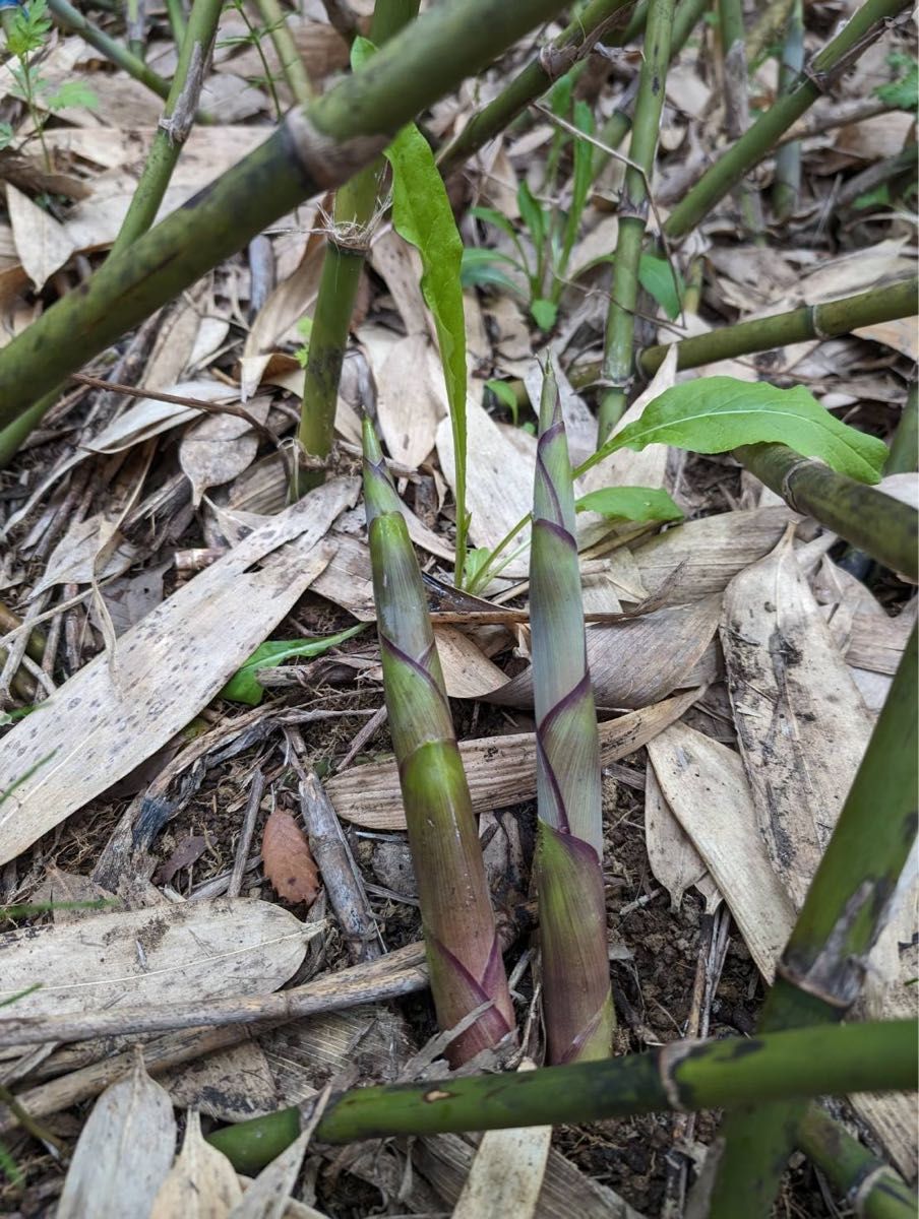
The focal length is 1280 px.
Does the dried bamboo leaf at (x=791, y=712) measure wider than 3 centimetres across? (Y/N) Y
Does the new bamboo sprout at (x=564, y=767) measure wider than 3.9 centimetres across? (Y/N) N
Can u tell how long the new bamboo sprout at (x=564, y=767) is
Round it. Say it as you would aloud. Twenty-three centimetres
If you measured straight from the green bamboo culm at (x=603, y=1089) to the pointed green leaf at (x=748, y=426) with a ruler, what would you get? Round it. Say it as you would aloud. Twenty-six centimetres
Which of the new bamboo sprout at (x=564, y=767) and the dried bamboo leaf at (x=791, y=712) is the camera farther from? The dried bamboo leaf
what is distance of the pointed green leaf at (x=748, y=426) to the camera
Round it. Say it as you would aloud. Fifty centimetres
